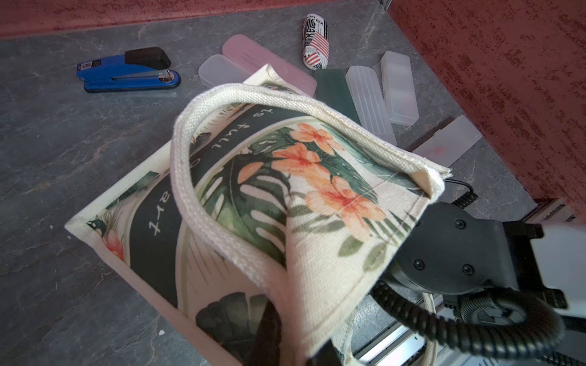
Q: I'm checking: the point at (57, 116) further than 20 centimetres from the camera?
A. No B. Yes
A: B
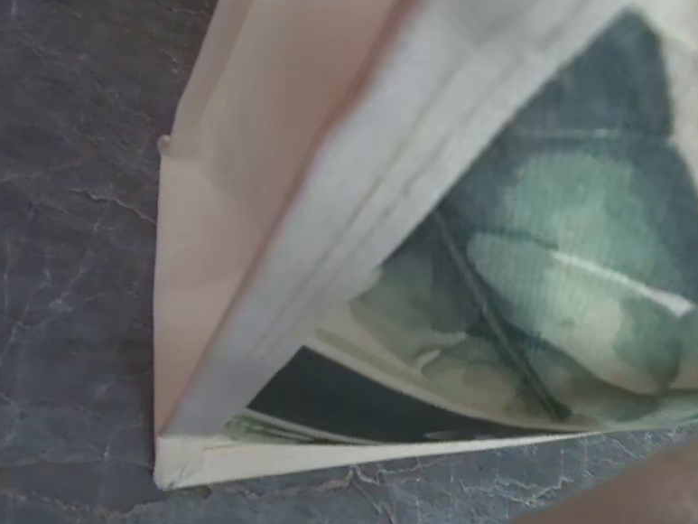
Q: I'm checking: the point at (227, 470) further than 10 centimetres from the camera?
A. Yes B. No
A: A
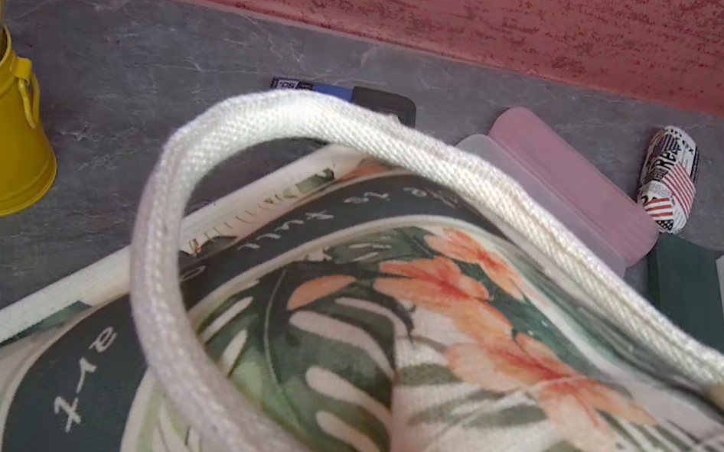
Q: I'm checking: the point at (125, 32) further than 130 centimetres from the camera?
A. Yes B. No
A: B
